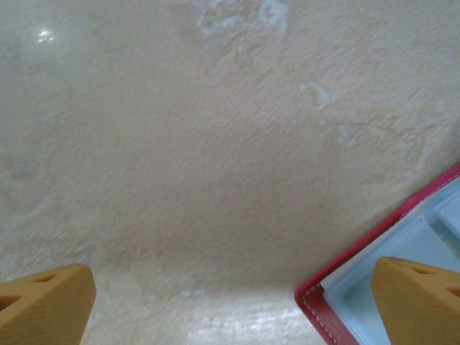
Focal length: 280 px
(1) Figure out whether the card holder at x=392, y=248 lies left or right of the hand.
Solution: It's right for the card holder at x=392, y=248.
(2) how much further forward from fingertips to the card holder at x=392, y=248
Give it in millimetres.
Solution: Approx. 24 mm.
